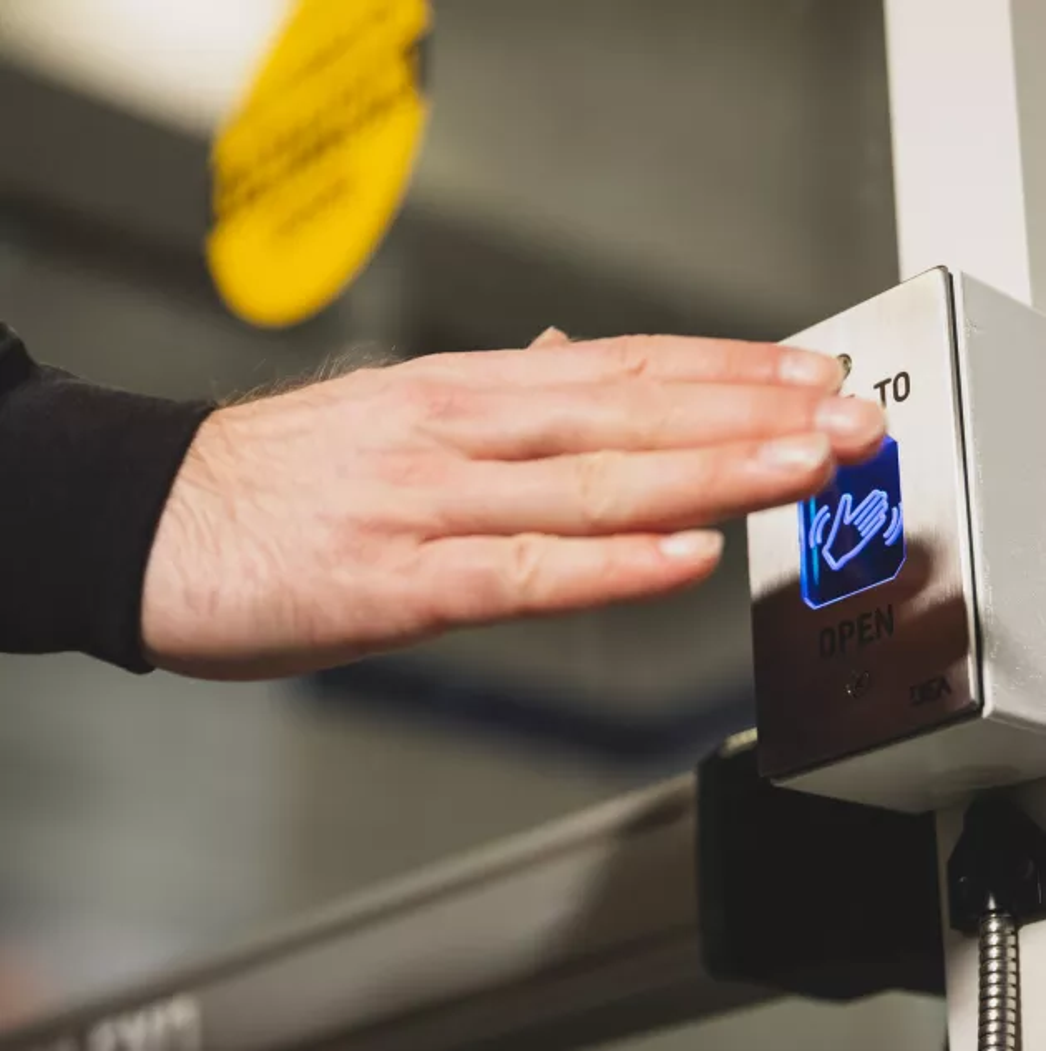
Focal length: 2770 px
(1) will need to grip the blue illuminated icon at [852, 530], how wide is it
Solution: about 1.1 in
(2) With the gripper opened to 6 in, will the black bracket fit between the fingers? (yes/no)
Solution: yes
(3) I'd like the real length of the blue illuminated icon at [852, 530], please.
Solution: about 1.7 in
(4) Next, the distance between the blue illuminated icon at [852, 530] and the stainless steel plate at [899, 618].
Solution: about 1.1 in
(5) I need the length of the stainless steel plate.
Solution: about 4.5 in
